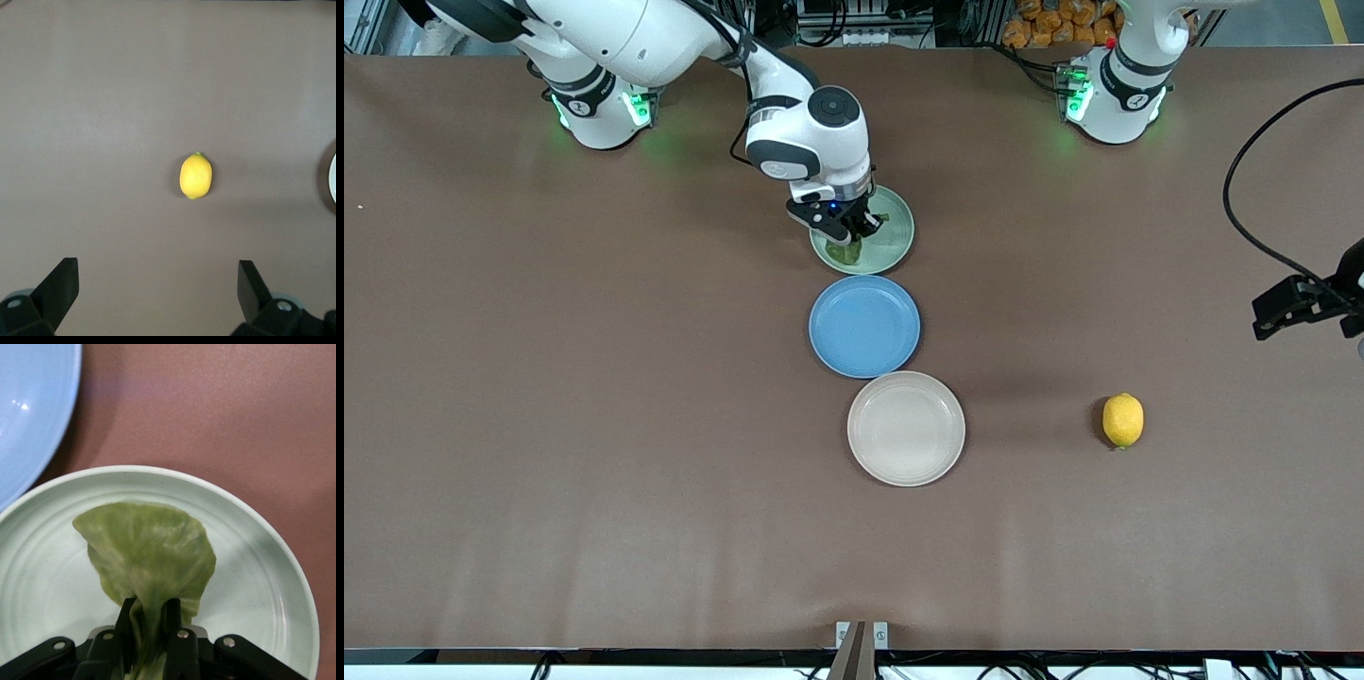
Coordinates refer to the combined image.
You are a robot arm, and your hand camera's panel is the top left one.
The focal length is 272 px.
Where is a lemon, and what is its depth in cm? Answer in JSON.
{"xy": [196, 177], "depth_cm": 51.4}
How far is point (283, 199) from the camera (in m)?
0.567
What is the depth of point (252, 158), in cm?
56.4
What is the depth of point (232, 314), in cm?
58.7
